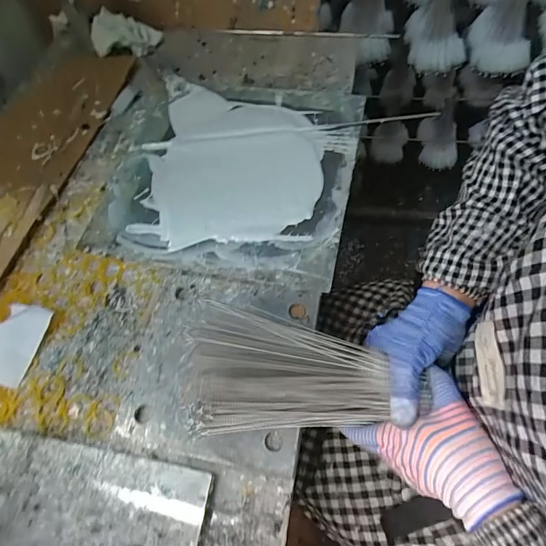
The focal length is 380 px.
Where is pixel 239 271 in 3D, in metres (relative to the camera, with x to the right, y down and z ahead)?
(-0.041, -0.002, 0.468)

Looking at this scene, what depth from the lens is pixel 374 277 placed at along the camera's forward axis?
4.008ft

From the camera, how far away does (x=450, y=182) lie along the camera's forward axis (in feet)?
4.108

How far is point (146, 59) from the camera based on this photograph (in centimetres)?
63.6

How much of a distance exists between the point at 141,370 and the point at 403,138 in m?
1.060

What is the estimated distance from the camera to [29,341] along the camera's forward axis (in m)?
0.436

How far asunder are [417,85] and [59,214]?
1244 mm

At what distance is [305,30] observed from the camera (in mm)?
675

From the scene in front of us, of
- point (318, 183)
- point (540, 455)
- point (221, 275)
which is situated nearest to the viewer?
point (540, 455)

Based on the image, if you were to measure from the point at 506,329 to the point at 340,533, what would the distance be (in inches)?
12.53

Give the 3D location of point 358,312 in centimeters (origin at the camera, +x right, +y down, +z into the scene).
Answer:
(12.2, 5.7, 54.5)

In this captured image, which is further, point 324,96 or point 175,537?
point 324,96

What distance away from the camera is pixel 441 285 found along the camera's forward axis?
376mm

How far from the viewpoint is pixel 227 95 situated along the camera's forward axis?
614 millimetres

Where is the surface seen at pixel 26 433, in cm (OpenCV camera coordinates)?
(-25.3, 16.5, 39.1)

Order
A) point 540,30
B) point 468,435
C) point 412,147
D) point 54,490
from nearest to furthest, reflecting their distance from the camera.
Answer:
point 468,435 → point 54,490 → point 540,30 → point 412,147

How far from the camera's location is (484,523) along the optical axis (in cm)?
28.9

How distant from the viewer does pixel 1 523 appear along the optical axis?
0.353 metres

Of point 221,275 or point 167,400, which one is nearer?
point 167,400

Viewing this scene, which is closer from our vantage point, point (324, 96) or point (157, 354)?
point (157, 354)

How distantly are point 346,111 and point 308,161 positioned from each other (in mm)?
110

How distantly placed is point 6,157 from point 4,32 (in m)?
0.372

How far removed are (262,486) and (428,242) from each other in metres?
0.299
